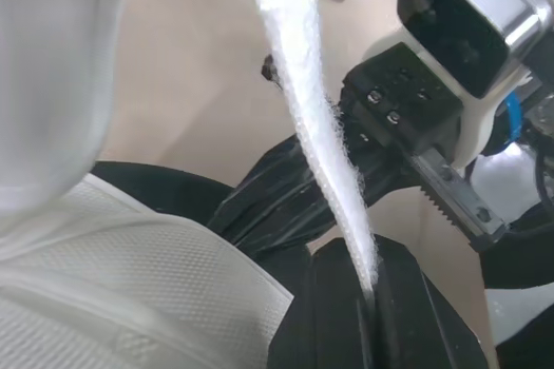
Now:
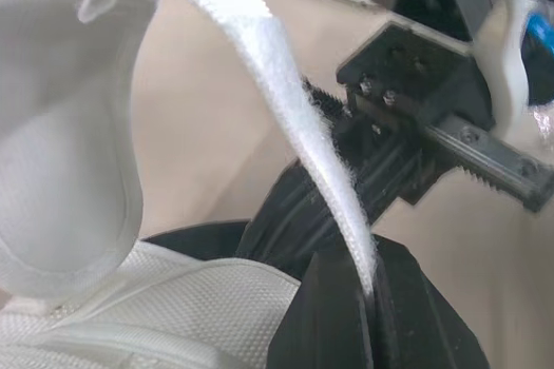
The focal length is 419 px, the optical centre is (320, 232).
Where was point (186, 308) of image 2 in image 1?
[175, 270]
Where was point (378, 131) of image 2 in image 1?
[366, 141]
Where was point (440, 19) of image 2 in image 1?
[458, 71]
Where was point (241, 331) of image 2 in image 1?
[235, 306]
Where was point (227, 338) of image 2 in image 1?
[221, 311]
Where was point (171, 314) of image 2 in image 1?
[160, 274]
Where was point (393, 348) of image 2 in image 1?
on the gripper
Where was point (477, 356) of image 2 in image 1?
on the gripper
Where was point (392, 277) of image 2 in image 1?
on the gripper
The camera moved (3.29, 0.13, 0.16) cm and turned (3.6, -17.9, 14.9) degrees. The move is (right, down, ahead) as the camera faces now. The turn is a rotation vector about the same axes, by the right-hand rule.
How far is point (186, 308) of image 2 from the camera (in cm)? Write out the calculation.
Same point in image 1: (175, 270)
Lens distortion: small
Corrected for the turn = (175, 270) rotated by (-3.6, 17.9, -14.9) degrees = (326, 312)
Shift in x = 326 - 186 = 140 px
Pixels from centre = 326 - 320 = 6 px
Depth = (focal length * move right - pixels from centre * move ahead) / shift = (419 * 3.29 - 6 * 0.16) / 140 = (1378.51 - 0.96) / 140 = 1377.55 / 140 = 9.8 cm
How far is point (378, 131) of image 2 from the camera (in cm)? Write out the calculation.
Same point in image 1: (366, 141)
Lens distortion: small
Corrected for the turn = (366, 141) rotated by (-3.6, 17.9, -14.9) degrees = (480, 135)
Shift in x = 480 - 378 = 102 px
Pixels from centre = 480 - 320 = 160 px
Depth = (focal length * move right - pixels from centre * move ahead) / shift = (419 * 3.29 - 160 * 0.16) / 102 = (1378.51 - 25.6) / 102 = 1352.91 / 102 = 13.3 cm
